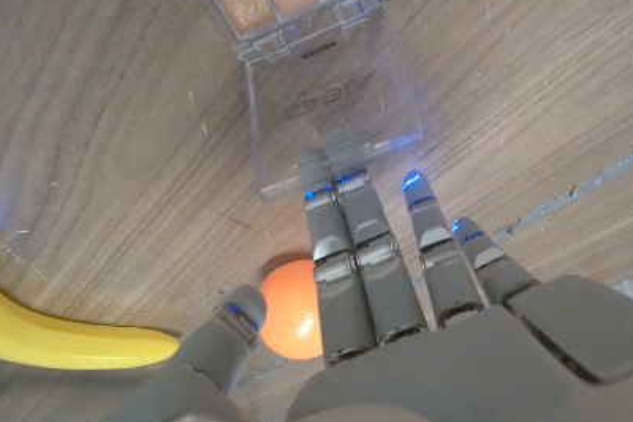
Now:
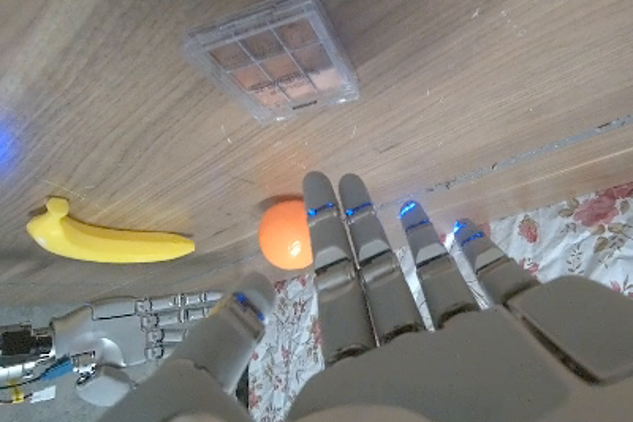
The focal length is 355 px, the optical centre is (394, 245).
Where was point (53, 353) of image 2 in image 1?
out of view
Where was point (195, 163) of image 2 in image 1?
[162, 182]
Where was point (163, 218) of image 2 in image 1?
[136, 300]
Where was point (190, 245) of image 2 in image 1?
[173, 345]
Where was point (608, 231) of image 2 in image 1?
out of view
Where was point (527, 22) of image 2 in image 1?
out of view
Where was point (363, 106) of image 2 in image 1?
[392, 48]
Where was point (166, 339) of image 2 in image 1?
out of view
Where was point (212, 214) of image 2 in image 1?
[200, 290]
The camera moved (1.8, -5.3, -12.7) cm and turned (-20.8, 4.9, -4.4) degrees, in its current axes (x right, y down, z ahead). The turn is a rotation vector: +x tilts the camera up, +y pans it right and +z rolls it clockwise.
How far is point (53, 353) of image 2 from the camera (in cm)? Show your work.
In image 1: out of view, so can't triangulate
Depth by eye ≈ 40.2 cm
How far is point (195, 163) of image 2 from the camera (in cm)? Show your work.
In image 1: (162, 182)
Lens distortion: small, but non-square pixels can throw off triangulation
Depth by eye ≈ 30.0 cm
